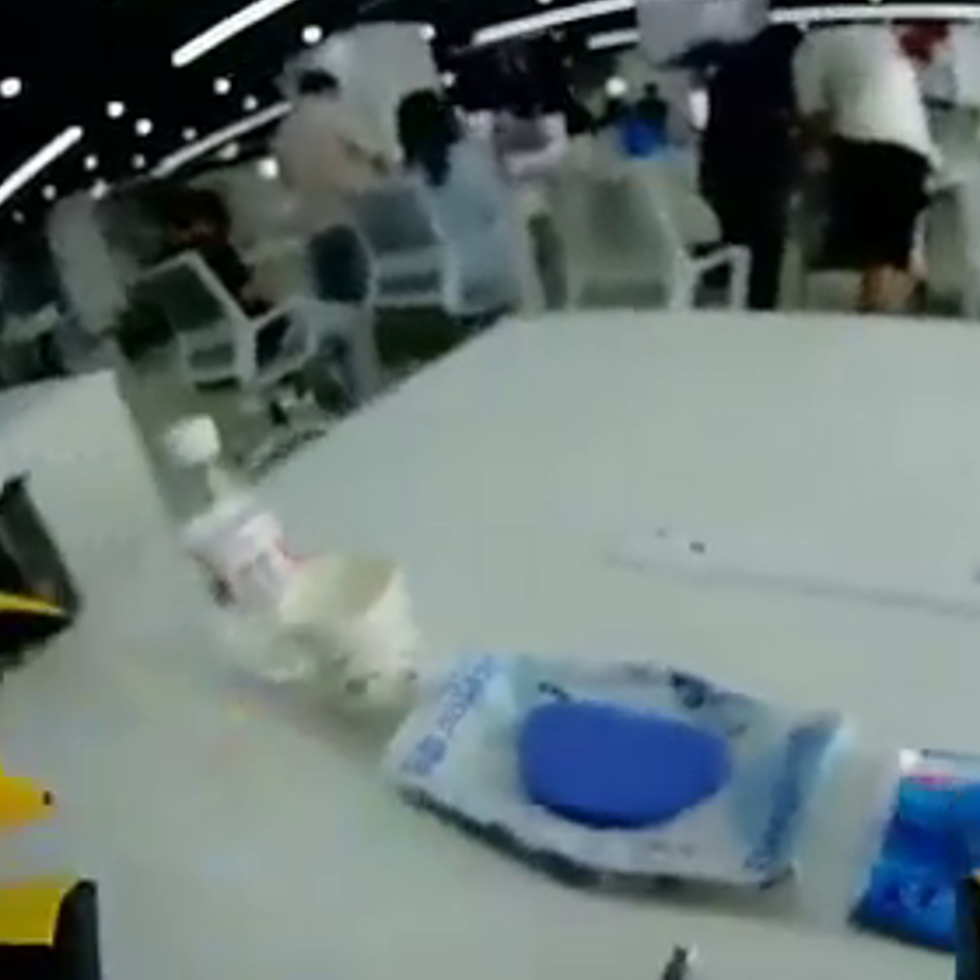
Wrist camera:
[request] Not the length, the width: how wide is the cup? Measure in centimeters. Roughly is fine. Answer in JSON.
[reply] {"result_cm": 7}
